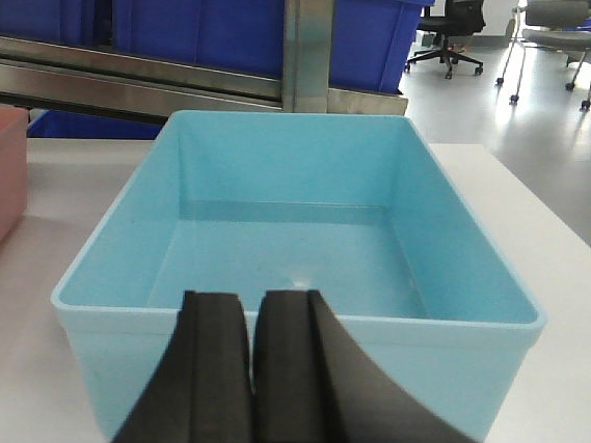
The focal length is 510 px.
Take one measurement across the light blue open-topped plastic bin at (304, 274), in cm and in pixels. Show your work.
Real span ≈ 23.4 cm
Edge pixels: (66, 273), (514, 275)
Apparent span = √((514 − 66)² + (275 − 273)²) = 448 px
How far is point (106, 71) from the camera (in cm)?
73.0
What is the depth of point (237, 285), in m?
0.43
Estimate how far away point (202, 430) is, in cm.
7.1
